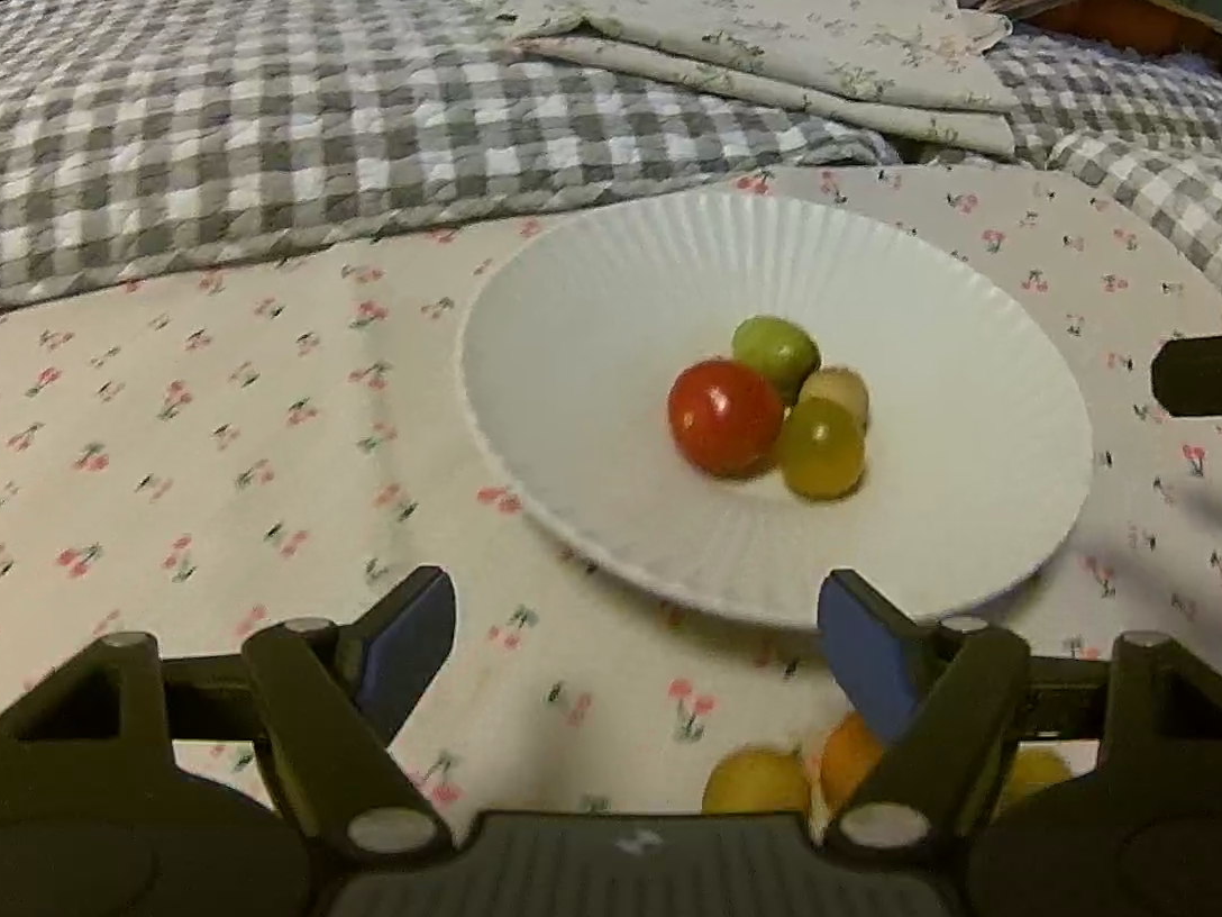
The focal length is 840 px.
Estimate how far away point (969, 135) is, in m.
0.449
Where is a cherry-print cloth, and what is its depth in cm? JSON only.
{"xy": [195, 461], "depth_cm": 26.8}
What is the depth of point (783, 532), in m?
0.251
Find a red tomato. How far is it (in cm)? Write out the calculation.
Pixel: (726, 415)
Edges: (670, 391), (774, 443)
Span in pixels = √((774 − 670)² + (443 − 391)²) = 116 px
Physical span ≈ 3.8 cm
Distance from the camera = focal length × physical span ÷ span in pixels = 840 × 3.8 ÷ 116 = 27.5 cm
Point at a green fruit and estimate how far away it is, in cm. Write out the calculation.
Pixel: (763, 344)
Edges: (742, 322), (807, 377)
Span in pixels = √((807 − 742)² + (377 − 322)²) = 85 px
Physical span ≈ 3.1 cm
Distance from the camera = focal length × physical span ÷ span in pixels = 840 × 3.1 ÷ 85 = 30.6 cm
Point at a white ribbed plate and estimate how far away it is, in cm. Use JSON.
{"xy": [576, 338], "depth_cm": 29.7}
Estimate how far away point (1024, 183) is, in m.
0.430
